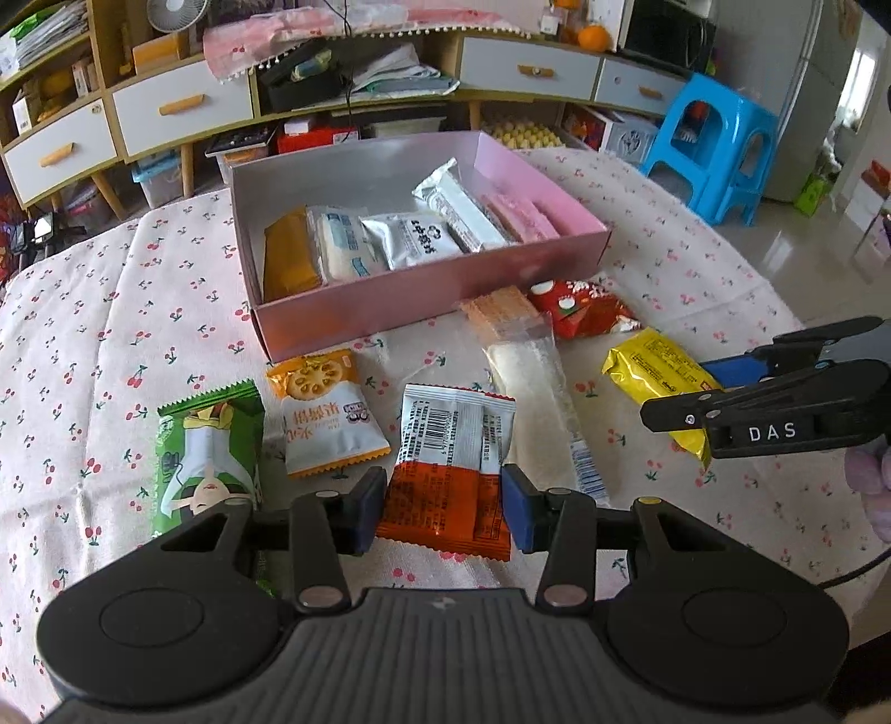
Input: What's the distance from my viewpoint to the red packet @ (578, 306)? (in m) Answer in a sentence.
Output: The red packet @ (578, 306) has a depth from the camera of 0.253 m.
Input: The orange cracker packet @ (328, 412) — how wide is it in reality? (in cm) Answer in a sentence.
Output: Side to side, the width of the orange cracker packet @ (328, 412) is about 4.3 cm.
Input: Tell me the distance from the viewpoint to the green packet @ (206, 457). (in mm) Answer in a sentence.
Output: The green packet @ (206, 457) appears at a camera distance of 147 mm.
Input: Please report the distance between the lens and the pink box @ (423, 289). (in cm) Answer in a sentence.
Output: The depth of the pink box @ (423, 289) is 23.7 cm.
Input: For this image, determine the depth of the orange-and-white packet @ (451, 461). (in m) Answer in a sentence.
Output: The orange-and-white packet @ (451, 461) has a depth from the camera of 0.153 m.
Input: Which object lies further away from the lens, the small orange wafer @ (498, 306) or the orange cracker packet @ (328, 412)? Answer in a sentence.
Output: Between the small orange wafer @ (498, 306) and the orange cracker packet @ (328, 412), the one lying at greater depth is the small orange wafer.
